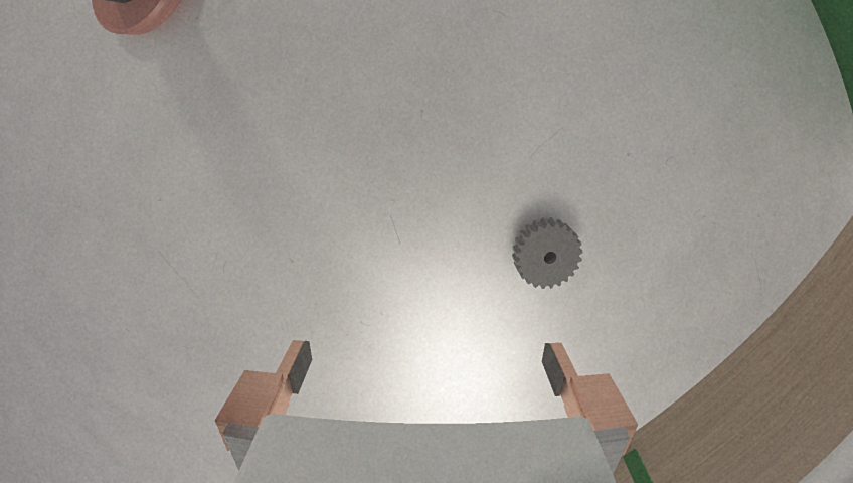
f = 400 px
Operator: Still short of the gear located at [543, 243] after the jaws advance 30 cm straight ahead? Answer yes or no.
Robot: No
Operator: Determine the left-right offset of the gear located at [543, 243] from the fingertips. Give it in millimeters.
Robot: From here, 80 mm right.
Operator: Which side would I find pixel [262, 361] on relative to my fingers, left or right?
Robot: The answer is left.
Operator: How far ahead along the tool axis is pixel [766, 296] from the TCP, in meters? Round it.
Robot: 0.14 m more.
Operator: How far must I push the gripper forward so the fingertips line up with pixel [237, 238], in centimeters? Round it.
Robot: Looks like 13 cm.
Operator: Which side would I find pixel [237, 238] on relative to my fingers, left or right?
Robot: Left, that's it.
